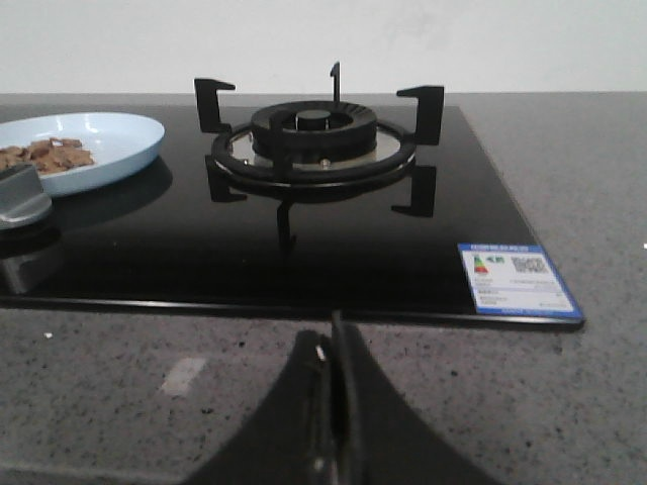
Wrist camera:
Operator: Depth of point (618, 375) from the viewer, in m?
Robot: 0.205 m
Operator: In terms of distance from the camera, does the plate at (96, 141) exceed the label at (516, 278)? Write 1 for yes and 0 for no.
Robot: 1
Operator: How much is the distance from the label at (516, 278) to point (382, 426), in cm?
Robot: 20.4 cm
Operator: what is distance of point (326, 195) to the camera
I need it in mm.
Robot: 354 mm
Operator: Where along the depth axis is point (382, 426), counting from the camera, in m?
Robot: 0.074 m
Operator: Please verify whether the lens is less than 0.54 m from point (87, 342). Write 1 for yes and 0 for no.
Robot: 1
